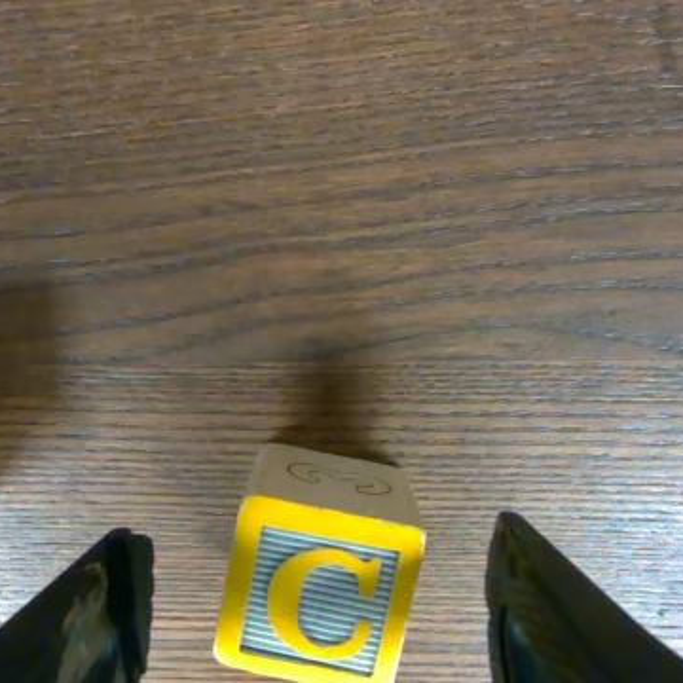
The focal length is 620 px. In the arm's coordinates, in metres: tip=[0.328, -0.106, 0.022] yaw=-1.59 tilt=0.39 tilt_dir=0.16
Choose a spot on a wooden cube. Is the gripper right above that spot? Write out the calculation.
Wooden cube: pixel (329, 534)
Where the gripper would land: (292, 559)
Gap right in the image ≈ 0.006 m
Gap up in the image ≈ 0.004 m
Image right, in the arm's axes = (cos(yaw), sin(yaw)) = (cos(-1.59), sin(-1.59)) = (-0.019, -1.000)
Image up, in the arm's axes = (-sin(yaw), cos(yaw)) = (1.000, -0.019)
Move = gap right × image right + gap up × image up = 0.006 × (-0.019, -1.000) + 0.004 × (1.000, -0.019) = (0.004, -0.006) m
Target = tip + move = (0.328, -0.106) + (0.004, -0.006) = (0.332, -0.112) m
Distance to move = √(0.004² + (-0.006)²) = 0.007 m
Lined up (within 0.02 m)? 0.007 < 0.02, so yes
